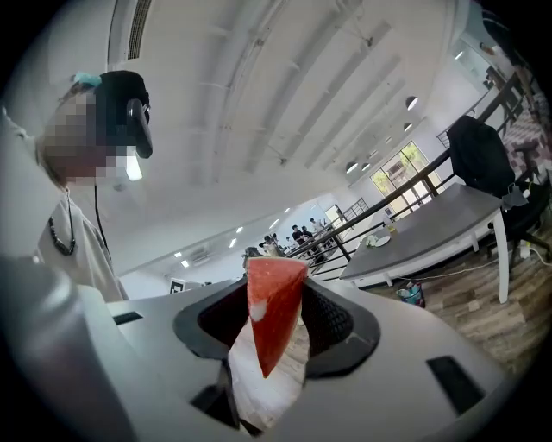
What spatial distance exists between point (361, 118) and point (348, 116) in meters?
0.95

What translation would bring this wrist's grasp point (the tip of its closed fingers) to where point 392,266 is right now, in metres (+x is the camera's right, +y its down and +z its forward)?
(0.727, 0.253, 0.504)

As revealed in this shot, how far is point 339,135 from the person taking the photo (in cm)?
440.7

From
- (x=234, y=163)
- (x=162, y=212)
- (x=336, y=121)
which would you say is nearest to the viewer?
(x=162, y=212)

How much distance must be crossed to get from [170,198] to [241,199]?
5.523ft

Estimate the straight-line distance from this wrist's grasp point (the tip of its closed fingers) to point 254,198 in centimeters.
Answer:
349.7

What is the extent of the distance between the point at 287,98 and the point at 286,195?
2705 mm

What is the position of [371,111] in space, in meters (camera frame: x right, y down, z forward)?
(3.817, -4.147, 3.595)

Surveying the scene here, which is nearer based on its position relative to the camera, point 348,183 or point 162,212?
point 162,212

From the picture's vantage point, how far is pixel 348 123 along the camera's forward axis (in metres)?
3.85

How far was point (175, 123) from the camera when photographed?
1546 mm

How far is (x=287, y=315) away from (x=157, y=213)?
10.716 feet

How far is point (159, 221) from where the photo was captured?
2.19 metres

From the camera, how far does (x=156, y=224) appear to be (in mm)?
2136

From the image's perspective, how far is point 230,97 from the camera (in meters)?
1.53

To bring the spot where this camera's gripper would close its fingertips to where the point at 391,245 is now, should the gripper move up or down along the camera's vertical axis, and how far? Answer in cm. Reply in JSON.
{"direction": "down", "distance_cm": 17.5}

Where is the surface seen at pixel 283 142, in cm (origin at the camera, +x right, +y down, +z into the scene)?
(26.4, -232.0, 372.5)

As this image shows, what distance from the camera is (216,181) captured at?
3.07 meters

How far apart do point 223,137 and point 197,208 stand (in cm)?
159.5

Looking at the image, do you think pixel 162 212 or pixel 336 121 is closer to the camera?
pixel 162 212

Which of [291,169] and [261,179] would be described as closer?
[261,179]

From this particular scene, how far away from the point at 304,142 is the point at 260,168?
70.06 inches

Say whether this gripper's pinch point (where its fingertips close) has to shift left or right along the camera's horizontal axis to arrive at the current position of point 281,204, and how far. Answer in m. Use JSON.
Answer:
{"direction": "right", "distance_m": 0.212}

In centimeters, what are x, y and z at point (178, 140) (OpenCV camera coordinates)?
(-172.1, -135.7, 180.4)

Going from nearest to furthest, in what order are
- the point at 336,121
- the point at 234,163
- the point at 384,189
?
the point at 234,163 → the point at 336,121 → the point at 384,189

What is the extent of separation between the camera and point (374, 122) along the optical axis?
4153mm

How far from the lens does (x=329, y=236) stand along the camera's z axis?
1.93 meters
